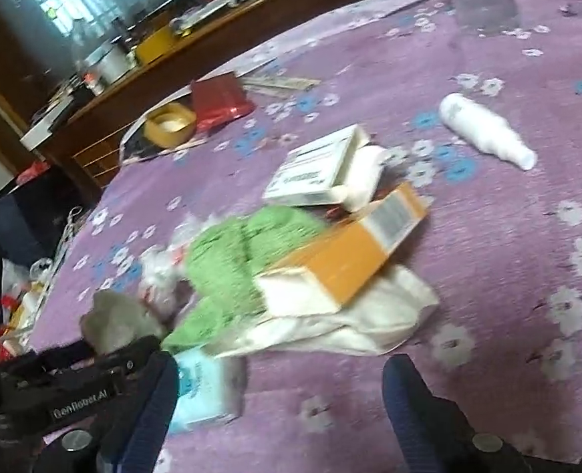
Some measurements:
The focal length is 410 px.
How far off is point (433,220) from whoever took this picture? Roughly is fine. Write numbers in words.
Twenty-six centimetres.
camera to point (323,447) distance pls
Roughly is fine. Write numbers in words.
Nineteen centimetres.
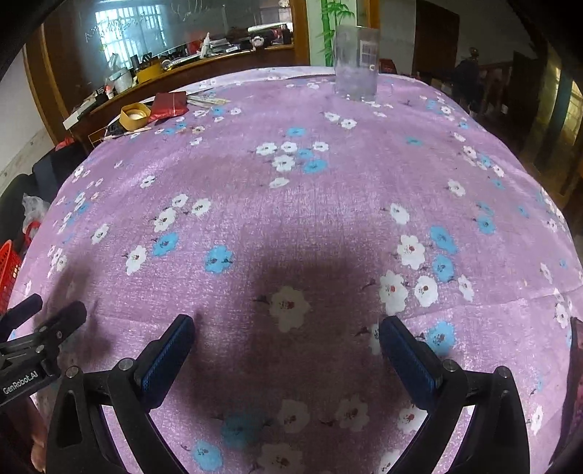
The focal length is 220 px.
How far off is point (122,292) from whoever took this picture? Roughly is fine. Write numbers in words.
Fourteen centimetres.
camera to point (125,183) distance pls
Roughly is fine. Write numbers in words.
Twenty-two centimetres.
